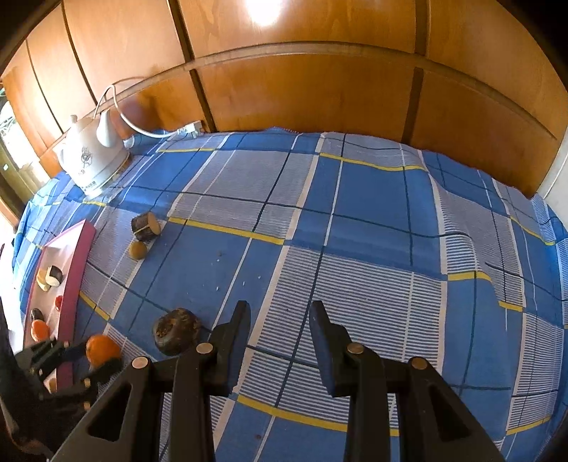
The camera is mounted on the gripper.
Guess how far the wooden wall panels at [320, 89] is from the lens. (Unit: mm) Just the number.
283
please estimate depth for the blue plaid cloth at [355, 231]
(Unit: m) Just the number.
0.222
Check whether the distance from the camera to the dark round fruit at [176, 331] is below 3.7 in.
No
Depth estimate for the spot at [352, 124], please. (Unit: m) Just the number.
0.319
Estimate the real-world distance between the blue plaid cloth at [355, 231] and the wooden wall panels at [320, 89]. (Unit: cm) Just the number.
24.9
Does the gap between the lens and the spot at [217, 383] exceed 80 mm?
No
